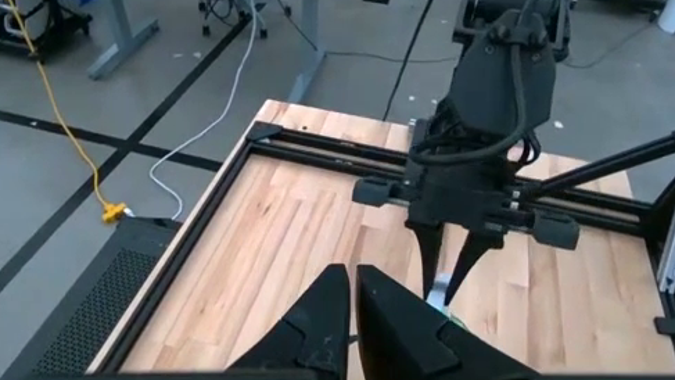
What's the z-distance of the spot at (0, 143) from the camera, in m? Leave out the unit.

2.16

What's the z-distance of the spot at (198, 97) from the camera, in m? Leave out the unit.

2.53

What's the z-distance of the spot at (392, 4) from the camera, in m? Leave out the unit.

3.52

What's the z-distance of the spot at (589, 344) from the camera, in m? Leave out the unit.

0.64

What's the z-distance of the spot at (412, 344) from the camera, in m? Leave out the unit.

0.07

What's the z-distance of the spot at (75, 167) from the camera, in m? Leave out the unit.

2.07

